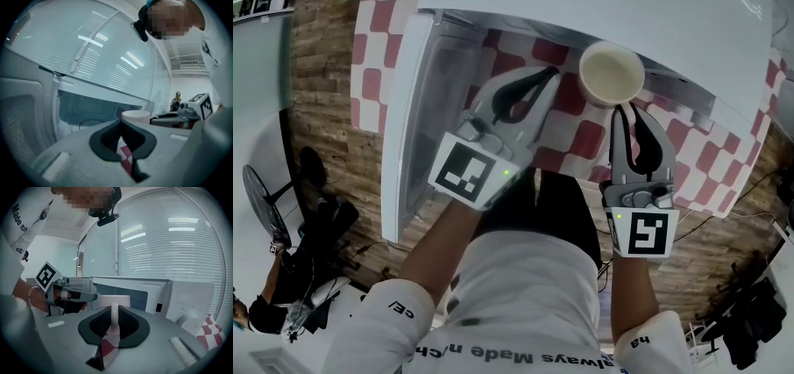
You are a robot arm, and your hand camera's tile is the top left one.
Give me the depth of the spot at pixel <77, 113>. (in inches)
14.5 in.
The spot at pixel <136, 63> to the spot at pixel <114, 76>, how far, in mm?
432 mm
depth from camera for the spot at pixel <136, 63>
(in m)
It's about 0.704 m away.
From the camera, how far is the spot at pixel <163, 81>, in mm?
It's roughly 1443 mm from the lens.
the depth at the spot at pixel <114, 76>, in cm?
Looks like 52.7 cm.
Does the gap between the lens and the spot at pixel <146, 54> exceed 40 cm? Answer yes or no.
yes
